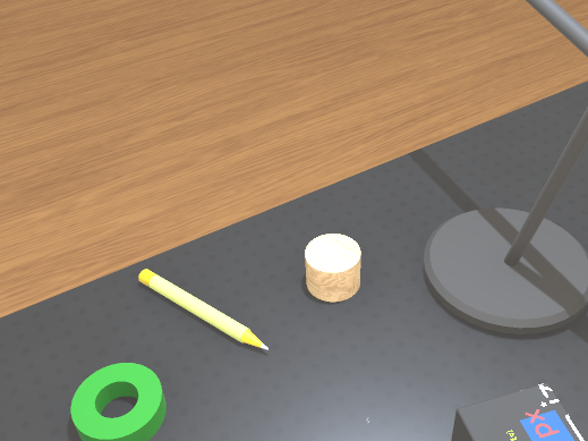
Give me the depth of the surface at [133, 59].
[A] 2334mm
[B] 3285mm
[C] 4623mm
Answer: [A] 2334mm
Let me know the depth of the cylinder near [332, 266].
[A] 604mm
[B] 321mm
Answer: [A] 604mm
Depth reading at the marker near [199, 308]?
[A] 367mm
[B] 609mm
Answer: [B] 609mm
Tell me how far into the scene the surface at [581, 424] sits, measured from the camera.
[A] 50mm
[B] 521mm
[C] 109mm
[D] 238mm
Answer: [B] 521mm
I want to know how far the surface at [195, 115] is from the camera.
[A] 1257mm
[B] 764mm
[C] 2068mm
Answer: [C] 2068mm
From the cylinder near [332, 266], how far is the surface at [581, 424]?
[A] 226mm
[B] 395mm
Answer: [A] 226mm
